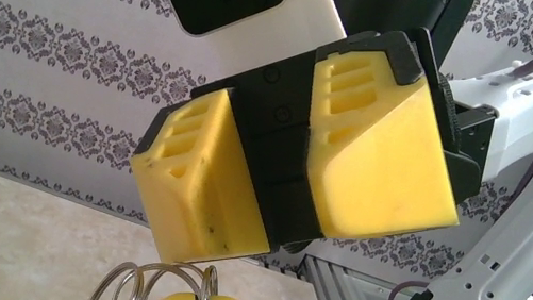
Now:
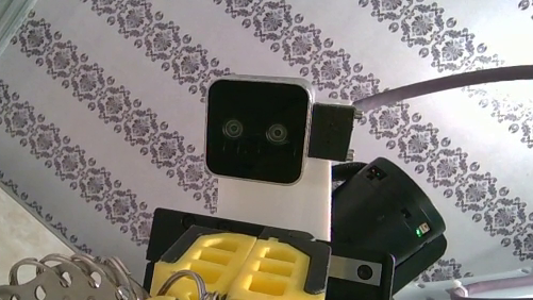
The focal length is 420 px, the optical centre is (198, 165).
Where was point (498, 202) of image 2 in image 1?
[495, 3]
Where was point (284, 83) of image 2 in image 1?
moved
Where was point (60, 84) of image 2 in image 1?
[10, 51]
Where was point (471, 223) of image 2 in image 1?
[473, 36]
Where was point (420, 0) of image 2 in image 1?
out of view
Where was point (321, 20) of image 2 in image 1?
out of view
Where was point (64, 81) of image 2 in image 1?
[13, 46]
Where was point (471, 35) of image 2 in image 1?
out of view
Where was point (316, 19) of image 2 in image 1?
out of view
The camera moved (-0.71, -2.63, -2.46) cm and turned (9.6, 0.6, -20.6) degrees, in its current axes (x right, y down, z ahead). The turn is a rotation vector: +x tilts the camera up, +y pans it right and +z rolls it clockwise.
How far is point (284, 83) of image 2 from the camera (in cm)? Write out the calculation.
Same point in image 1: it moved, so can't triangulate
Estimated depth ≈ 16.7 cm
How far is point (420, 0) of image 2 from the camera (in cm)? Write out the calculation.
Same point in image 1: out of view, so can't triangulate
Estimated depth ≈ 62.2 cm
